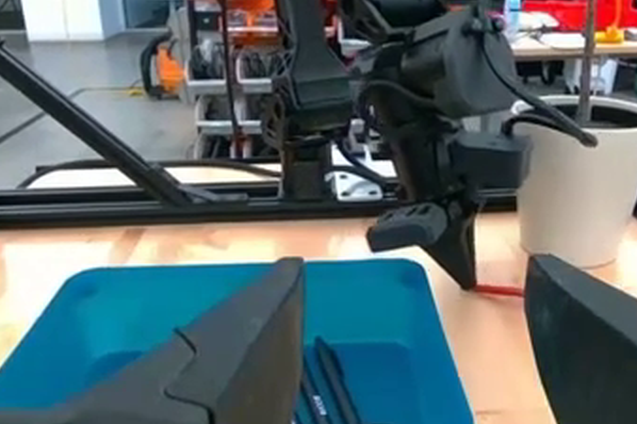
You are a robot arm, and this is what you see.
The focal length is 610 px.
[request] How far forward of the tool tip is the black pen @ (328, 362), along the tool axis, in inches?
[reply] 10.2 in.
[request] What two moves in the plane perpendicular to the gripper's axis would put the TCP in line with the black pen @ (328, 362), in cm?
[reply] 3.0 cm left, then 21.9 cm down.
